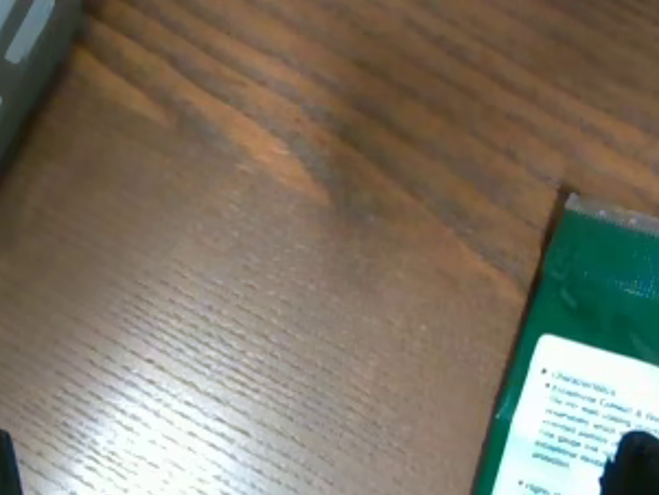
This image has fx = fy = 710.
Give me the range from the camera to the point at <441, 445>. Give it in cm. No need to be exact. 23
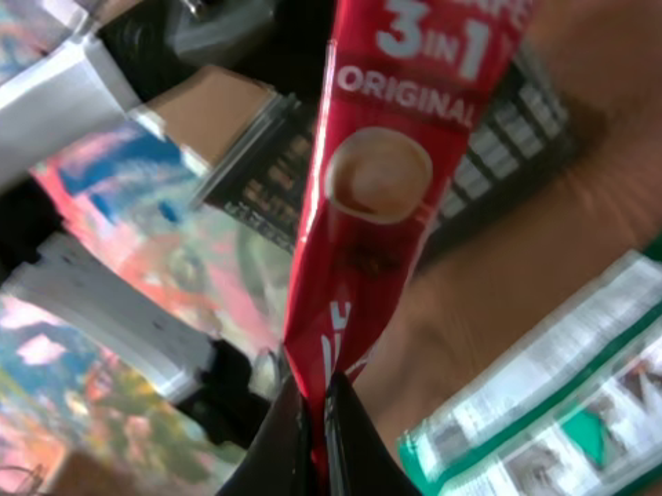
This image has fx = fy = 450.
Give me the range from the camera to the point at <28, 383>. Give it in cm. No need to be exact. 127
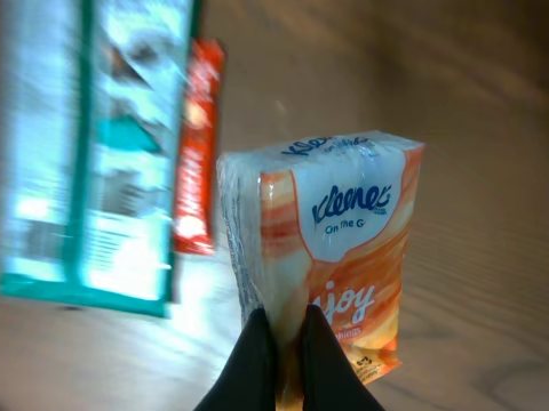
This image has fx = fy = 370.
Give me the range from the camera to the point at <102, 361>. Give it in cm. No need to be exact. 31
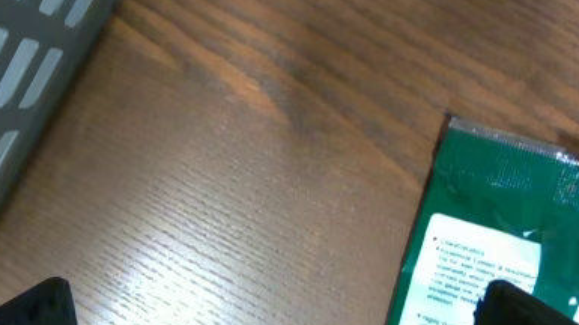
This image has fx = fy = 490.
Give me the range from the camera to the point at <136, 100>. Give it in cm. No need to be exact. 23
